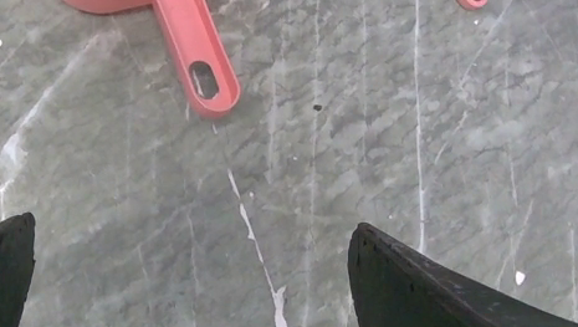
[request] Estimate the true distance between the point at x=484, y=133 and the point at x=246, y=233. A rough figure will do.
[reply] 0.19 meters
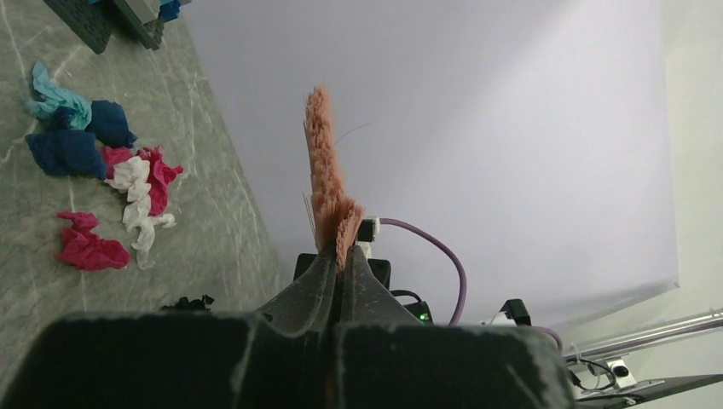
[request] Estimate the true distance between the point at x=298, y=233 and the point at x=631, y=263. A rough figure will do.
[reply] 0.74 meters
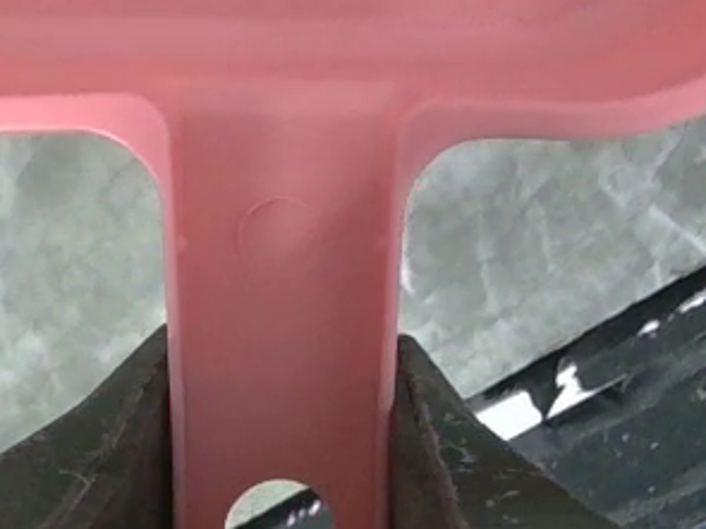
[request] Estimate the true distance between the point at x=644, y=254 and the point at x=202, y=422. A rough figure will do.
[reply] 0.11 meters
